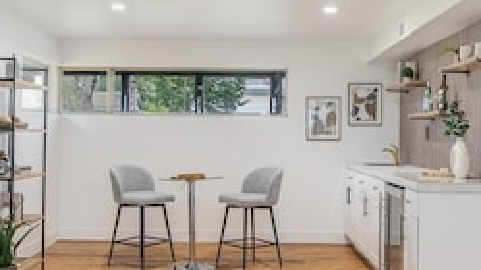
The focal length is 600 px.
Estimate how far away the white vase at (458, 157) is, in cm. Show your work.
Edges: (460, 135), (459, 181)
Real size ≈ 32.8 cm
Apparent size = √((460 - 459)² + (181 - 135)²) = 46 px
Distance = focal length × real size / apparent size = 600 × 32.8 / 46 = 427.8 cm
